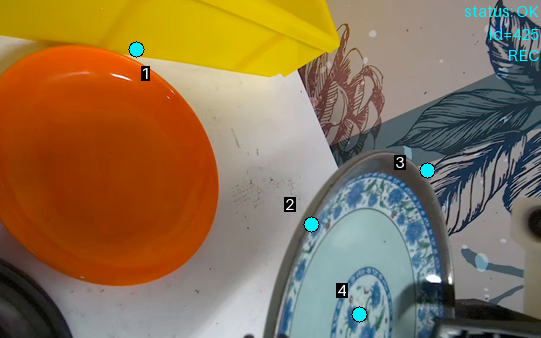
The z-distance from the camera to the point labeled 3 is 49.0 cm.
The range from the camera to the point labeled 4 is 13.7 cm.
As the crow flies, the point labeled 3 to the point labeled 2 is 45.3 cm.
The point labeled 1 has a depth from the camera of 23.9 cm.
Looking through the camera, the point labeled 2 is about 10.4 cm away.
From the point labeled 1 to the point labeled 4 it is 23.5 cm.
